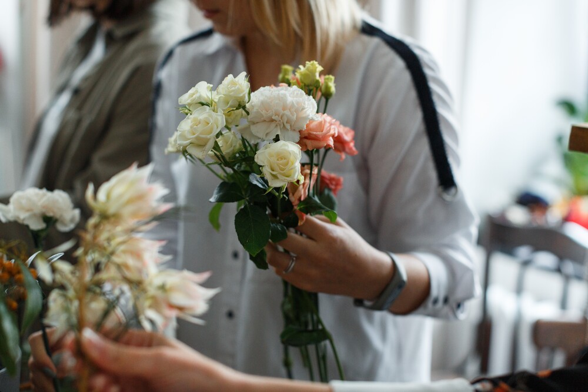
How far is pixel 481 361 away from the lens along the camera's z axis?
6.93 feet

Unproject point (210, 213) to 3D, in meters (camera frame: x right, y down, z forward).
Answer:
(-0.10, 0.02, 0.69)

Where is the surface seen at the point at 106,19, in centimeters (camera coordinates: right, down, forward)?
(-45, -42, 136)

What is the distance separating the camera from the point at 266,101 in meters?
0.51

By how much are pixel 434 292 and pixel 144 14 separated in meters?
0.94

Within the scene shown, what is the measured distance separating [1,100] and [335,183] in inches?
83.9

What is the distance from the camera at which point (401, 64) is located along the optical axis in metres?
0.85

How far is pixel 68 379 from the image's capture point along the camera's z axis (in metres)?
0.46

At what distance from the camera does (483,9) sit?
2125mm

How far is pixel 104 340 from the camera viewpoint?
46 cm

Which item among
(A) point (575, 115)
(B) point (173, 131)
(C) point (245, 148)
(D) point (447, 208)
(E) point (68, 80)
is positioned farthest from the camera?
(A) point (575, 115)

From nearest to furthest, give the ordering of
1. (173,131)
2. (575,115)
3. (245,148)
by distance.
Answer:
1. (245,148)
2. (173,131)
3. (575,115)

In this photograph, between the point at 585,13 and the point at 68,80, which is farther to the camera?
the point at 585,13

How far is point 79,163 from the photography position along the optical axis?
50.1 inches

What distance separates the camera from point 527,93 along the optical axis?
225 cm

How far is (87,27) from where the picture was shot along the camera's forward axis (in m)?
1.54

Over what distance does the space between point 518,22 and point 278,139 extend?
6.39ft

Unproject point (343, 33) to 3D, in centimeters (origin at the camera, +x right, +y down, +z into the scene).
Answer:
(8, -25, 88)

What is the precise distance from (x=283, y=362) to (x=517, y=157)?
1.84m

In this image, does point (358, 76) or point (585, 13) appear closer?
point (358, 76)

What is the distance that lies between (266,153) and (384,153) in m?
0.38

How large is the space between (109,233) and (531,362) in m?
1.88

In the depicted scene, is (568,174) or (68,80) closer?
(68,80)
